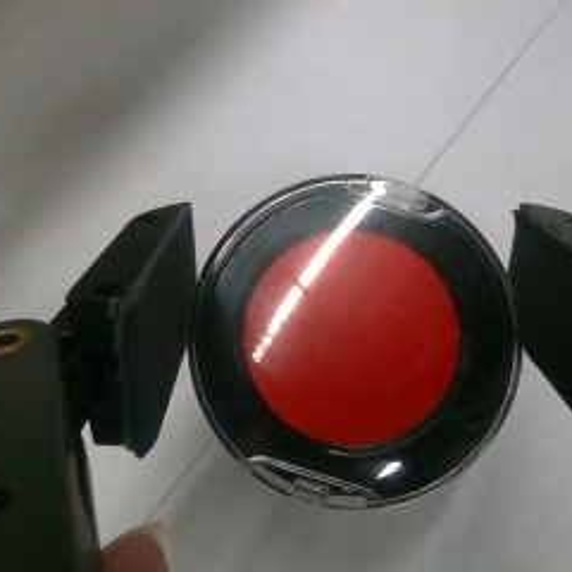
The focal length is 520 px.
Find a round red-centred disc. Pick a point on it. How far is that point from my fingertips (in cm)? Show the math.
Where the fingertips would meet: at (342, 263), depth ≈ 10.8 cm
Round red-centred disc: at (351, 325), depth ≈ 8.8 cm
Ahead = object depth - fingertip depth = 8.8 - 10.8 = -2.0 cm
Right of the fingertips ≈ 0.1 cm
Down from the fingertips ≈ 1.1 cm
Total distance = sqrt(ahead^2 + right^2 + down^2) = sqrt((-2.0)^2 + 0.1^2 + 1.1^2) = 2.3 cm
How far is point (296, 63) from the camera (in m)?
0.170
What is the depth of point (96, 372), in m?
0.073
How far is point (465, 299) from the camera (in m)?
0.089
